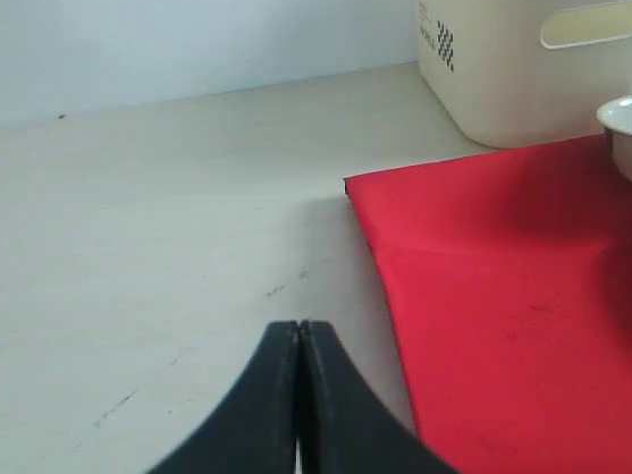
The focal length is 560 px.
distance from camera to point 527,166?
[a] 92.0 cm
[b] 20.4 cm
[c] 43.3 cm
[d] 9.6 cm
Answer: c
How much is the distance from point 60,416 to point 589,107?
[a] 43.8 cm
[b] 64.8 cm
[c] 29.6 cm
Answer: a
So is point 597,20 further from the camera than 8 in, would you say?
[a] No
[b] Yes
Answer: b
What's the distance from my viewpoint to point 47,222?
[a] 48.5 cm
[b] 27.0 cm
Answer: a
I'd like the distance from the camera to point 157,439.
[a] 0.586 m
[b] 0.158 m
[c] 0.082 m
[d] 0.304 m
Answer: d
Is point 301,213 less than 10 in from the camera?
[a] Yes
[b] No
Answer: b
